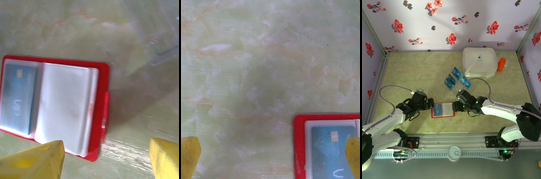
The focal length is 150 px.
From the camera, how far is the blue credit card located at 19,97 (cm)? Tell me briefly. 18.4 cm from the camera.
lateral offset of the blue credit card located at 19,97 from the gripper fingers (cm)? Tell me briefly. About 11.0 cm left, I think.
